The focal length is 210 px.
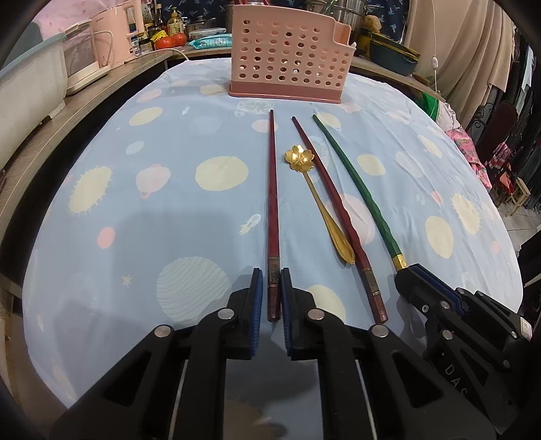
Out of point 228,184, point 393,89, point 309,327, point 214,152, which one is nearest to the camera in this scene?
point 309,327

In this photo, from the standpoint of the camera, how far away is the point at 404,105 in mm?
375

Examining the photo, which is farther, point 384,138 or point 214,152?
point 384,138

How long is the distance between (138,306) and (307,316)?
10.6cm

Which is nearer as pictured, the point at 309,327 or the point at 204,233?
the point at 309,327

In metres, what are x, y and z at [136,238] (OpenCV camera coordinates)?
(-0.101, 0.014, 0.133)

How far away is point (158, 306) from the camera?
10.9cm

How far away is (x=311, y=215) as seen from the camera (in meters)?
0.16

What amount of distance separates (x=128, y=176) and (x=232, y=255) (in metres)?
0.14

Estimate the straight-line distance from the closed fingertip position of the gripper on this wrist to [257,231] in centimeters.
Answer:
3.3

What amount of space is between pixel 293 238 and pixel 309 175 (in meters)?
0.07

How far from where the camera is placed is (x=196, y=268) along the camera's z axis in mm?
127

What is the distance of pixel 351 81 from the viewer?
0.40 metres

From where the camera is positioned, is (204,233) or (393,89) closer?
(204,233)

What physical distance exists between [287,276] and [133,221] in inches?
4.95

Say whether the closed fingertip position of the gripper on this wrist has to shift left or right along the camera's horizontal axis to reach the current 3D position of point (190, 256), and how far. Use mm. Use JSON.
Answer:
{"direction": "left", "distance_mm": 54}

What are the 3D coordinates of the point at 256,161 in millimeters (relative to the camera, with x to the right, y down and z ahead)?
(-14, -54, 188)

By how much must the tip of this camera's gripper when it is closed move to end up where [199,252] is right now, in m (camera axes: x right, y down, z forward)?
(-0.048, -0.013, 0.003)

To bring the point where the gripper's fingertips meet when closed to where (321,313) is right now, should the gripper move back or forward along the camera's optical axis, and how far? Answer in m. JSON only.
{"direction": "back", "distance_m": 0.053}

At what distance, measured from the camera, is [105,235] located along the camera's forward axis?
130mm

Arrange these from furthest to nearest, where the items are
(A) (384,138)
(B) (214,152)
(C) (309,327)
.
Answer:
1. (A) (384,138)
2. (B) (214,152)
3. (C) (309,327)

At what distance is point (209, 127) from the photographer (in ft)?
0.71

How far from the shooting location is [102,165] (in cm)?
17.4

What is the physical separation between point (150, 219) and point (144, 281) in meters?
0.05

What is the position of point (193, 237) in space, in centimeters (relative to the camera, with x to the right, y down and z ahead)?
(-5.4, 1.3, 13.9)

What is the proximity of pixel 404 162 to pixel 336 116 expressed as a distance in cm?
11.3

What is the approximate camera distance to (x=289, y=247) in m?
0.14
